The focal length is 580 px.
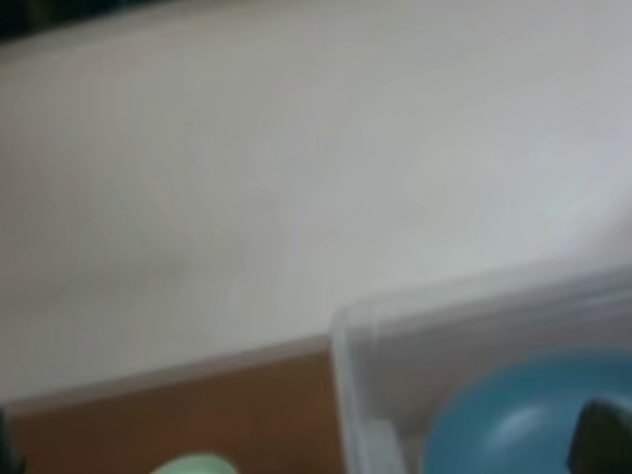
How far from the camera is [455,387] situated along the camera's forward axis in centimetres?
45.5

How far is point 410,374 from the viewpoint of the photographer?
449mm

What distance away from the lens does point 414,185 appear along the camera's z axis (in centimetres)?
60.9

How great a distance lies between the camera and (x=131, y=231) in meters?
0.617

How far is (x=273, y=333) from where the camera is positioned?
0.664 meters

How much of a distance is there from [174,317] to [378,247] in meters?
0.241

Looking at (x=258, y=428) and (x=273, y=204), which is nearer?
(x=258, y=428)

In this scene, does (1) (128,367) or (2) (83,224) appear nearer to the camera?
(2) (83,224)

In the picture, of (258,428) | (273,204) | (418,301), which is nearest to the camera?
(418,301)

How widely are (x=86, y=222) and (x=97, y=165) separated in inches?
2.55

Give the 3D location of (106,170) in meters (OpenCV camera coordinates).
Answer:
(-0.217, -0.069, 0.596)

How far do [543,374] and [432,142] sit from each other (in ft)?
0.872

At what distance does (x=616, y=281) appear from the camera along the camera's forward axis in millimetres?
427

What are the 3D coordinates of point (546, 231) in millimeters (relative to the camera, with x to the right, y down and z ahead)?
(250, -6, 636)

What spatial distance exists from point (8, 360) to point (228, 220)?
317 mm

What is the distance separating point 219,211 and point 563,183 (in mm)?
364

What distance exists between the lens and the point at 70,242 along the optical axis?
0.620m

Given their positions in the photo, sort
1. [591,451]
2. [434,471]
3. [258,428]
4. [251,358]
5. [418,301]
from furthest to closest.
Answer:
[251,358] → [258,428] → [418,301] → [434,471] → [591,451]

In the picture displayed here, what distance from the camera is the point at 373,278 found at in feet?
2.114

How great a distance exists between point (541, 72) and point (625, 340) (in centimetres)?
27.5

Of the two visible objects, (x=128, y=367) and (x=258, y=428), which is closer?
(x=258, y=428)

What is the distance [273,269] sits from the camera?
63.5 centimetres

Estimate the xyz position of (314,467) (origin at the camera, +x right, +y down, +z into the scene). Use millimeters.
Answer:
(-2, 191, 484)
